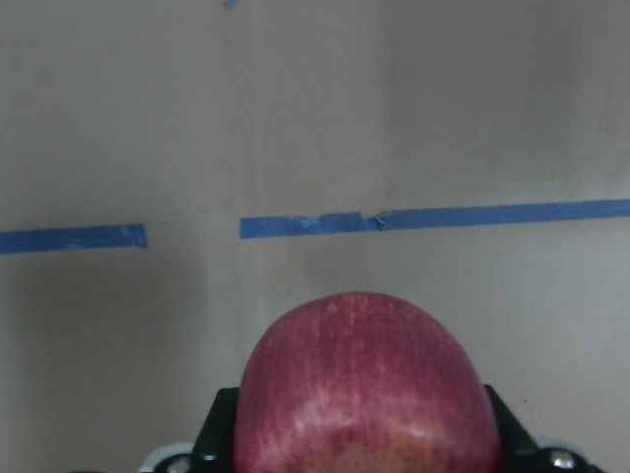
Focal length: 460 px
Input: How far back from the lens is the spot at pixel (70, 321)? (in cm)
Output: 21.1 cm
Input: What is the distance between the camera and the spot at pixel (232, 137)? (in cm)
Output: 21.3 cm
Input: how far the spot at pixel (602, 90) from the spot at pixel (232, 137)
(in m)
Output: 0.196 m
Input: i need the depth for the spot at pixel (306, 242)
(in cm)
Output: 22.6 cm
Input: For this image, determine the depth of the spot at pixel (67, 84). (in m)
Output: 0.197 m
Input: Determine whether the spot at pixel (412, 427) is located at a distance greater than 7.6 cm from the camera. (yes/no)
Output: yes
